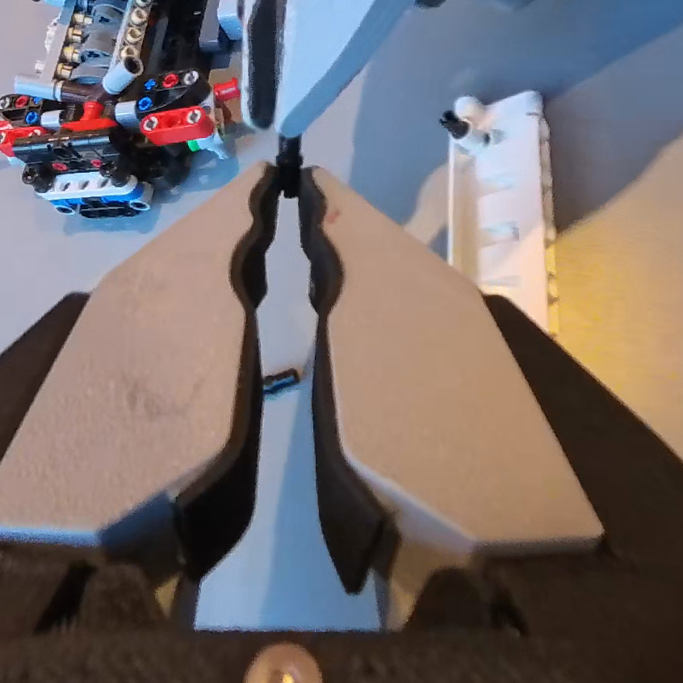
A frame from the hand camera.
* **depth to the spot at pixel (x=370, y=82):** 21 cm
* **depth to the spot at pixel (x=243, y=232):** 11 cm
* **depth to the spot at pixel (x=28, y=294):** 23 cm
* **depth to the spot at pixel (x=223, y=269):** 10 cm
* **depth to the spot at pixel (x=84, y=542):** 7 cm
